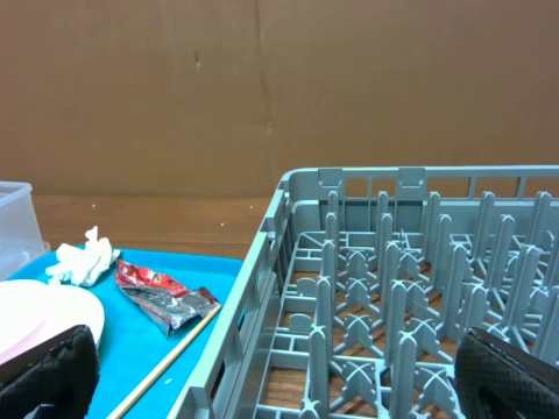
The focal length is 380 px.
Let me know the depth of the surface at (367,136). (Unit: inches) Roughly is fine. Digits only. 22
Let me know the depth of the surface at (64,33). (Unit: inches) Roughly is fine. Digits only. 23
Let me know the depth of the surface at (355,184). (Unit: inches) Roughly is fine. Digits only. 19
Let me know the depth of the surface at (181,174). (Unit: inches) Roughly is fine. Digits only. 26
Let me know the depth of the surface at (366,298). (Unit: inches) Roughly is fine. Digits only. 14
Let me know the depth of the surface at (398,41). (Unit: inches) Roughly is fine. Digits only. 20
